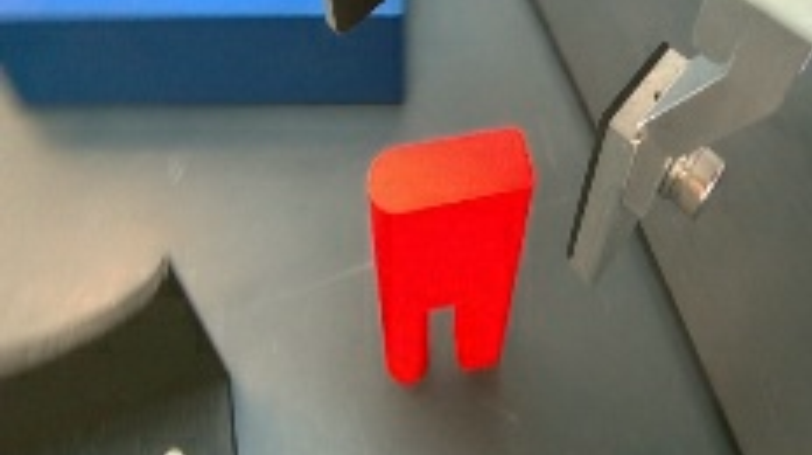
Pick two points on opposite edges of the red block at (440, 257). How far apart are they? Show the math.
Physical size ≈ 5.0 cm
Endpoints: (376, 265), (519, 249)
Size in the image = sqrt((519 - 376)^2 + (265 - 249)^2) = 144 px
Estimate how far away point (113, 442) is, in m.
0.226
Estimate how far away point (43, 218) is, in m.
0.284
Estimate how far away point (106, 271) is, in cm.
27.1
